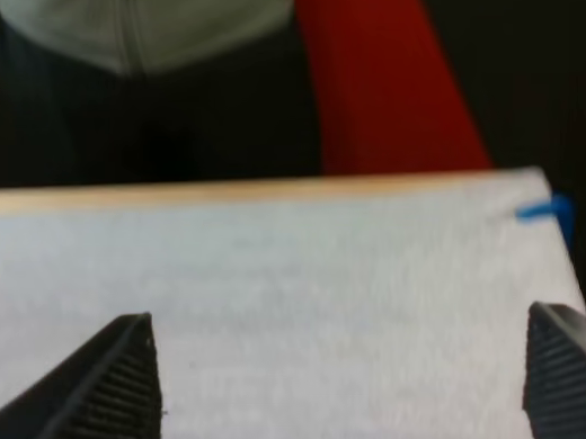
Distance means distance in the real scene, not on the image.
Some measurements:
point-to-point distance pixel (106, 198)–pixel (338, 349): 31.0 cm.
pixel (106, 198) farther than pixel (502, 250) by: 13.0 cm.
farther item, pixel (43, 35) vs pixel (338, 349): Pixel (43, 35).
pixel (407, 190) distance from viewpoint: 64.1 cm.
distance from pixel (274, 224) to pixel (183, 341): 14.3 cm.
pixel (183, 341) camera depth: 53.1 cm.
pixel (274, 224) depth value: 62.0 cm.
